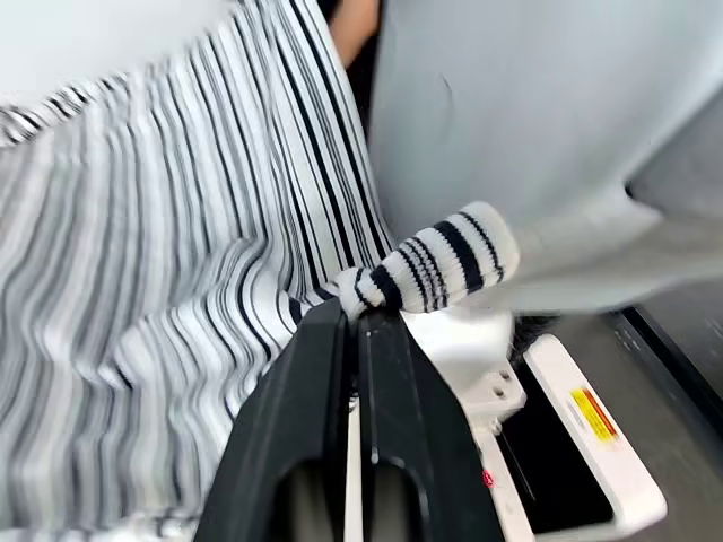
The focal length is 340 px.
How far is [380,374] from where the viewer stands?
2.52 inches

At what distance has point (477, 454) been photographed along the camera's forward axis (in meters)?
0.055

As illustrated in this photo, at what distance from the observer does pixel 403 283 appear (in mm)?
80

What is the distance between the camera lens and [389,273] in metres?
0.080

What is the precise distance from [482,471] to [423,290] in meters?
0.039

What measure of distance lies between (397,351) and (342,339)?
0.039 feet

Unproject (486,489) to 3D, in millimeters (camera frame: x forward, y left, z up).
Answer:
(50, -18, -29)

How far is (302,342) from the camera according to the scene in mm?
70

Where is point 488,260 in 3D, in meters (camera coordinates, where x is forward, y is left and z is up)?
(0.081, -0.030, 0.007)

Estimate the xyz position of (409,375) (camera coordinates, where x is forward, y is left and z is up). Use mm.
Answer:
(64, -9, -16)

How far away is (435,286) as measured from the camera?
81 mm

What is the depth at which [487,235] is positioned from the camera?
8.2cm

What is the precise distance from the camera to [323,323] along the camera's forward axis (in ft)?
0.245

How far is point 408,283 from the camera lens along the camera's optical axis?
0.262 feet
